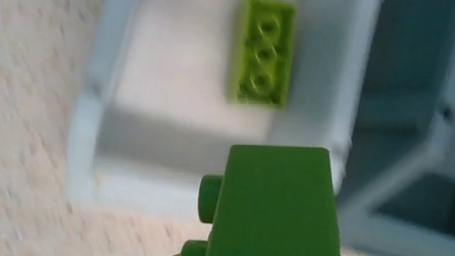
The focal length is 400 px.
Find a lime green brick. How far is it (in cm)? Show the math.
Position in the image: (264, 53)
Opposite edges: (236, 48), (292, 55)
Span in the image = sqrt((292 - 236)^2 + (55 - 48)^2) = 56 px
Real span ≈ 3.4 cm
Distance = focal length * real span / span in the image = 400 * 3.4 / 56 = 24.3 cm
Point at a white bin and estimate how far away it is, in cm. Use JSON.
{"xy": [156, 123], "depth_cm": 23.3}
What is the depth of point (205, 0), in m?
0.242
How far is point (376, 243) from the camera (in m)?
0.224
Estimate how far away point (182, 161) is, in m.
0.239
